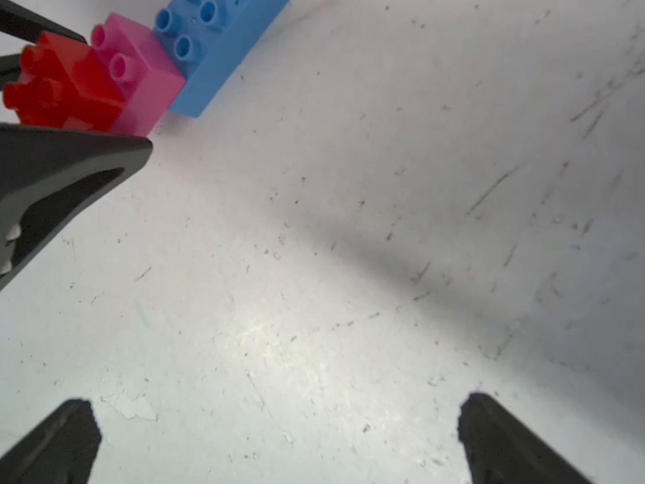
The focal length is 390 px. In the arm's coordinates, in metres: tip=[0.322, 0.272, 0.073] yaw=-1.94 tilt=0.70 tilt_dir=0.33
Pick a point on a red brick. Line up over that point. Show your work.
Red brick: at (57, 86)
Spot straight below the gripper: (348, 350)
Offset right in the picture ≈ -0.085 m
Offset up in the picture ≈ 0.087 m
Picture right, in the arm's axes = (cos(yaw), sin(yaw)) = (cos(-1.94), sin(-1.94)) = (-0.361, -0.933)
Picture up, in the arm's axes = (-sin(yaw), cos(yaw)) = (0.933, -0.361)
Move = offset right · picture right + offset up · picture up = -0.085 · (-0.361, -0.933) + 0.087 · (0.933, -0.361) = (0.112, 0.048) m
Target = tip + move = (0.322, 0.272) + (0.112, 0.048) = (0.434, 0.320) m
Distance to move = √(0.112² + 0.048²) = 0.122 m
Already lined up (within 0.02 m)? 0.122 ≥ 0.02, so no
